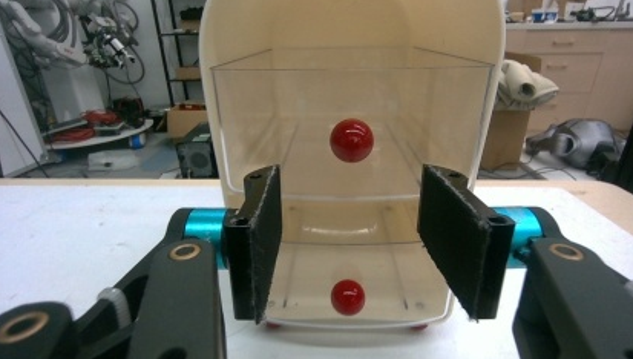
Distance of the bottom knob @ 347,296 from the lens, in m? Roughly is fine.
0.16 m

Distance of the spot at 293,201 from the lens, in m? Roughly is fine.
0.17 m

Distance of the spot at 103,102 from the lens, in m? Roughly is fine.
2.78 m

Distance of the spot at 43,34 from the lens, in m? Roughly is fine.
2.21 m

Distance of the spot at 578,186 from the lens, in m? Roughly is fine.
0.45 m

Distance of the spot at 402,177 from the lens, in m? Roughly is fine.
0.16 m

